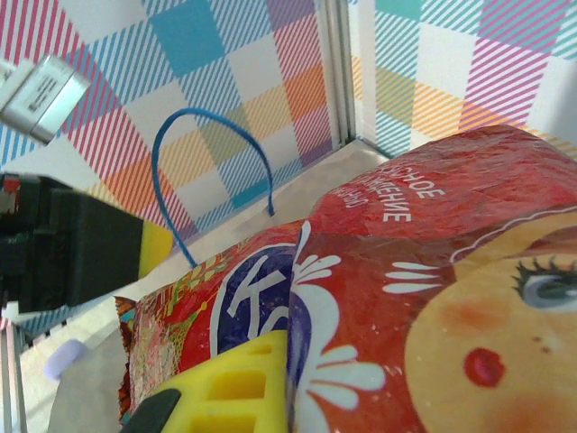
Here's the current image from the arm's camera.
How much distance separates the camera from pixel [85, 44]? 17.3 in.
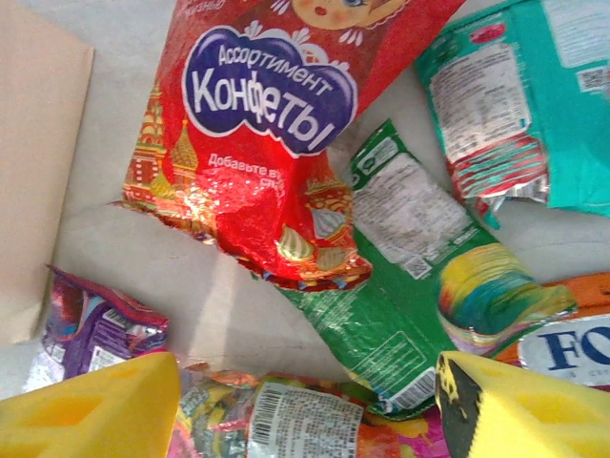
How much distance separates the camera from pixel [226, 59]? 8.2 in.
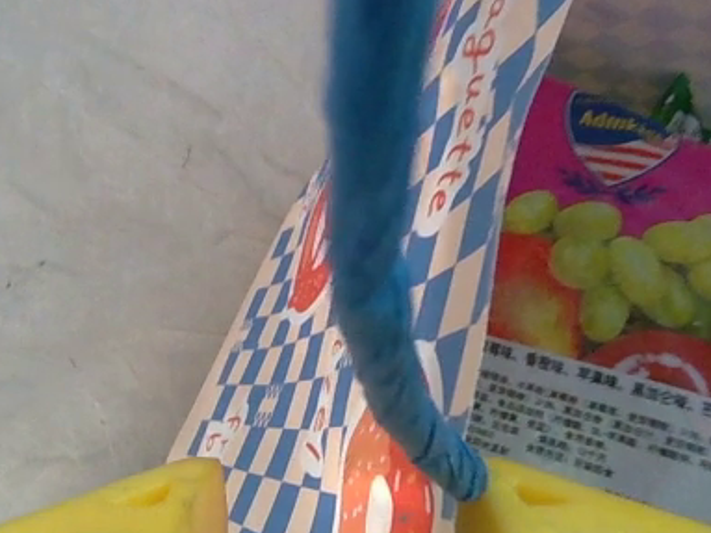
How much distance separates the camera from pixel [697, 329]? 6.2 in.
